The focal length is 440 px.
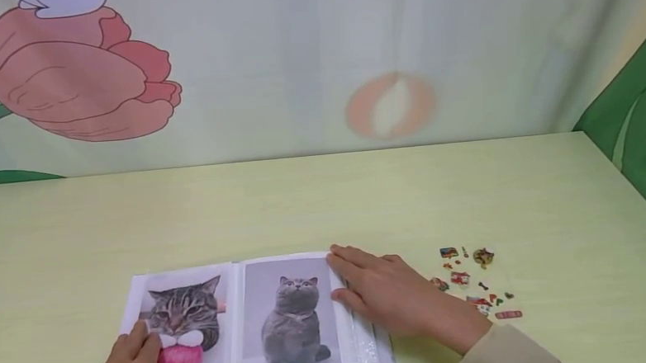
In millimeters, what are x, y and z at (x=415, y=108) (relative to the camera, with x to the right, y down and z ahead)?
(145, -128, 684)

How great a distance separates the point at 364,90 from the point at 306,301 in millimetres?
334

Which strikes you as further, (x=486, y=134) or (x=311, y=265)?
(x=486, y=134)

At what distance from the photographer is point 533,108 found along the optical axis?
0.715 m

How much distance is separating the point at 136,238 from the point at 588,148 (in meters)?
0.732

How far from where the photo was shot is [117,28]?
50.6 centimetres

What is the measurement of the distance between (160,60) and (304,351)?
0.420m

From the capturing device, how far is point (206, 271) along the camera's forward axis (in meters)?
0.557

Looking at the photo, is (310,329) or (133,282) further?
(133,282)

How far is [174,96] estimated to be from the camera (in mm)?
598

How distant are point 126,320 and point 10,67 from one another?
367 millimetres

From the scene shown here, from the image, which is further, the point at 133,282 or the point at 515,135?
the point at 515,135

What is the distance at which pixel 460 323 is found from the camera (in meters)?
0.426

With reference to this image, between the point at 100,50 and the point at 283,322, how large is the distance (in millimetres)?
419

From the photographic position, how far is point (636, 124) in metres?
0.629

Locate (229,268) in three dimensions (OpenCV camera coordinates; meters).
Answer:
(-0.116, 0.120, 0.557)

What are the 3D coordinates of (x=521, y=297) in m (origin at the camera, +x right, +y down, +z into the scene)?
(0.239, 0.154, 0.546)

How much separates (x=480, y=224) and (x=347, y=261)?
22.0 cm

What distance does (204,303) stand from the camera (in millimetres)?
530

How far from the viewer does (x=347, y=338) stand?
19.42 inches

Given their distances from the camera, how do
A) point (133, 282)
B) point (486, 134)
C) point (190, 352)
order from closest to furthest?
1. point (190, 352)
2. point (133, 282)
3. point (486, 134)

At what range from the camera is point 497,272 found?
57.3 cm

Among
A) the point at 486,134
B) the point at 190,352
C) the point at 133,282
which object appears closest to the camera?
the point at 190,352
